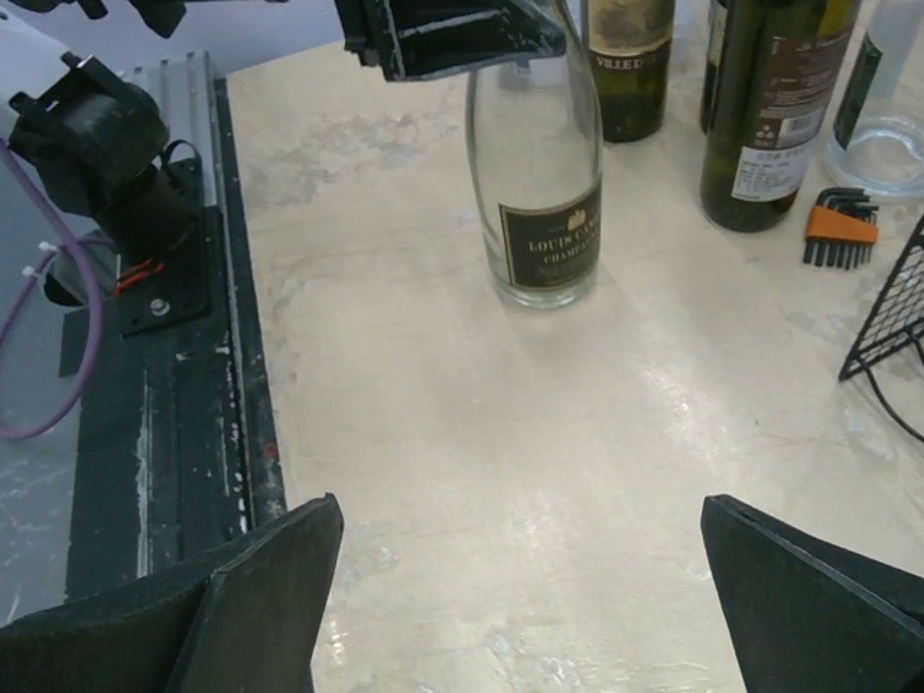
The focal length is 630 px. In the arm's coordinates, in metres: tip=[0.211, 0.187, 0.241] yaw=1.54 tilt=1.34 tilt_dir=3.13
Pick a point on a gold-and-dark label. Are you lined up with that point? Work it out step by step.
Gold-and-dark label: pixel (552, 237)
Going straight down, the gripper lands at: (564, 663)
Offset right in the image ≈ 0.006 m
Offset up in the image ≈ 0.232 m
Image right, in the arm's axes = (cos(yaw), sin(yaw)) = (cos(1.54), sin(1.54)) = (0.031, 1.000)
Image up, in the arm's axes = (-sin(yaw), cos(yaw)) = (-1.000, 0.031)
Move = offset right × image right + offset up × image up = 0.006 × (0.031, 1.000) + 0.232 × (-1.000, 0.031) = (-0.232, 0.013) m
New position = tip + move = (0.211, 0.187) + (-0.232, 0.013) = (-0.021, 0.200) m
Length of the move = √((-0.232)² + 0.013²) = 0.232 m
Lined up (within 0.02 m)? 0.232 ≥ 0.02, so no
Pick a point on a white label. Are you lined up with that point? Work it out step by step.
White label: pixel (773, 169)
Going straight down, the gripper lands at: (564, 663)
Offset right in the image ≈ 0.161 m
Offset up in the image ≈ 0.295 m
Image right, in the arm's axes = (cos(yaw), sin(yaw)) = (cos(1.54), sin(1.54)) = (0.031, 1.000)
Image up, in the arm's axes = (-sin(yaw), cos(yaw)) = (-1.000, 0.031)
Move = offset right × image right + offset up × image up = 0.161 × (0.031, 1.000) + 0.295 × (-1.000, 0.031) = (-0.290, 0.170) m
New position = tip + move = (0.211, 0.187) + (-0.290, 0.170) = (-0.079, 0.357) m
Length of the move = √((-0.290)² + 0.170²) = 0.336 m
Lined up (within 0.02 m)? 0.336 ≥ 0.02, so no
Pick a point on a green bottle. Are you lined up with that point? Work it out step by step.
Green bottle: pixel (635, 49)
Going straight down, the gripper lands at: (564, 663)
Offset right in the image ≈ 0.077 m
Offset up in the image ≈ 0.414 m
Image right, in the arm's axes = (cos(yaw), sin(yaw)) = (cos(1.54), sin(1.54)) = (0.031, 1.000)
Image up, in the arm's axes = (-sin(yaw), cos(yaw)) = (-1.000, 0.031)
Move = offset right × image right + offset up × image up = 0.077 × (0.031, 1.000) + 0.414 × (-1.000, 0.031) = (-0.412, 0.090) m
New position = tip + move = (0.211, 0.187) + (-0.412, 0.090) = (-0.201, 0.277) m
Length of the move = √((-0.412)² + 0.090²) = 0.422 m
Lined up (within 0.02 m)? 0.422 ≥ 0.02, so no
